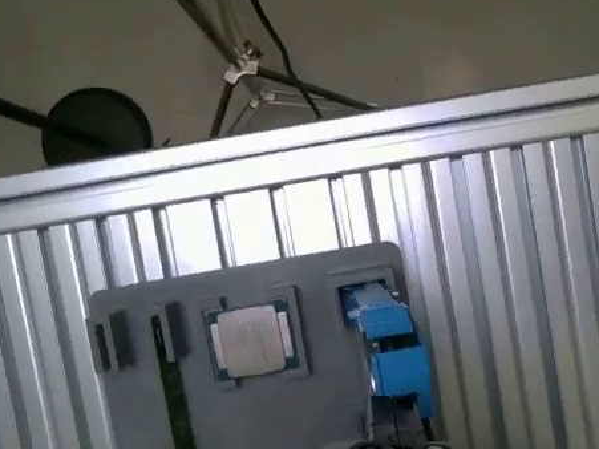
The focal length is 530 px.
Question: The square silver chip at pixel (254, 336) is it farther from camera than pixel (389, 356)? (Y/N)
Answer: Y.

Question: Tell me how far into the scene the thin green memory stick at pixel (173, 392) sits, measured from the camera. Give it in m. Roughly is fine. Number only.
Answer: 0.33

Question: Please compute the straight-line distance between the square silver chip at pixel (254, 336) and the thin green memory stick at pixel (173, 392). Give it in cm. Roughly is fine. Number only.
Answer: 6

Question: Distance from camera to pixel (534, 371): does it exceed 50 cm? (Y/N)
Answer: N.

